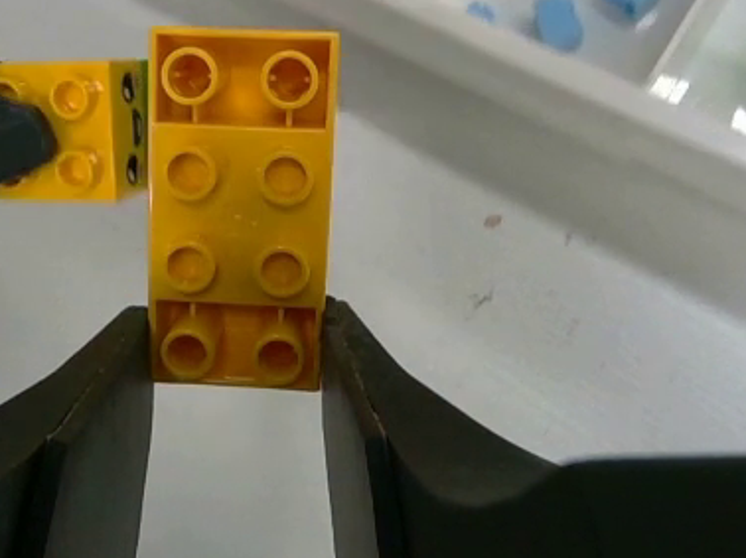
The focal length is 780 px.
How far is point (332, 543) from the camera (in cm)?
27.2
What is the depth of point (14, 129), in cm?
16.3
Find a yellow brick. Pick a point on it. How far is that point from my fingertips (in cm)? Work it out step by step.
Where the fingertips would meet: at (238, 321), depth ≈ 14.9 cm
Yellow brick: at (93, 101), depth ≈ 16.6 cm
Ahead = object depth - fingertip depth = 16.6 - 14.9 = 1.7 cm
Right of the fingertips ≈ -3.2 cm
Down from the fingertips ≈ -4.4 cm
Total distance = sqrt(ahead^2 + right^2 + down^2) = sqrt(1.7^2 + (-3.2)^2 + (-4.4)^2) = 5.7 cm
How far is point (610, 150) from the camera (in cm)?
24.5
